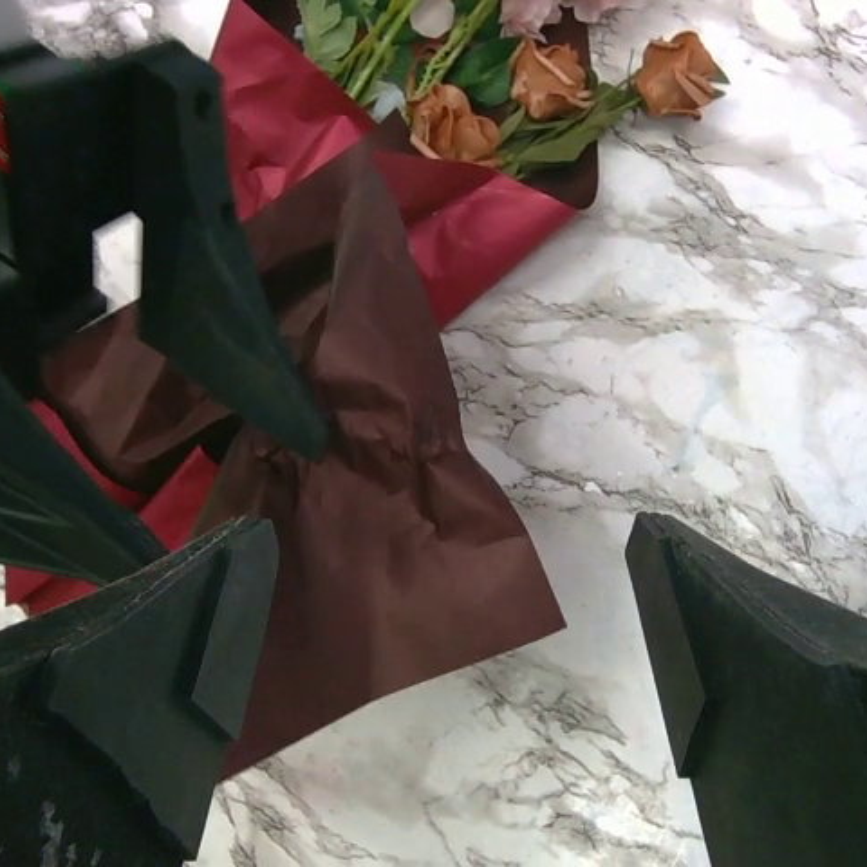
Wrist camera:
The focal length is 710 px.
open gripper how much for the flowers at pixel (546, 82)?
Options: 2.4 cm | 4.0 cm
4.0 cm
From the camera, how far is the flowers at pixel (546, 82)?
Options: 37.5 cm | 72.9 cm
37.5 cm
